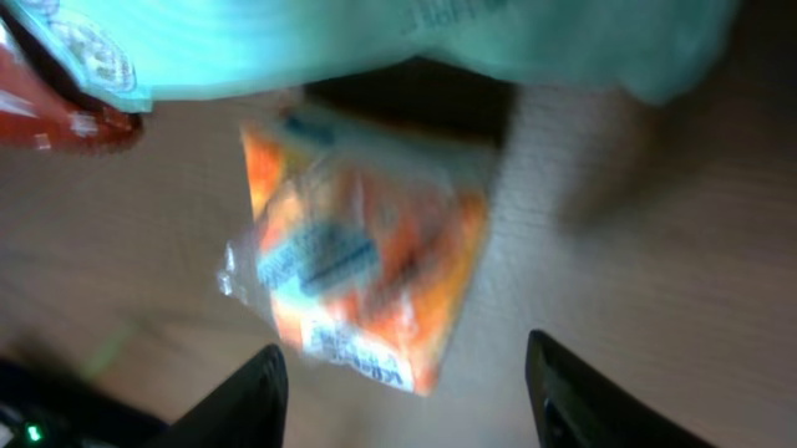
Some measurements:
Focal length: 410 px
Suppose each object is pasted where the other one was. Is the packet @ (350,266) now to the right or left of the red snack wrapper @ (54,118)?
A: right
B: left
B
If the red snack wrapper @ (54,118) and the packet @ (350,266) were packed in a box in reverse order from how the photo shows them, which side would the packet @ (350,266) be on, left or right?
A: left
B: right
A
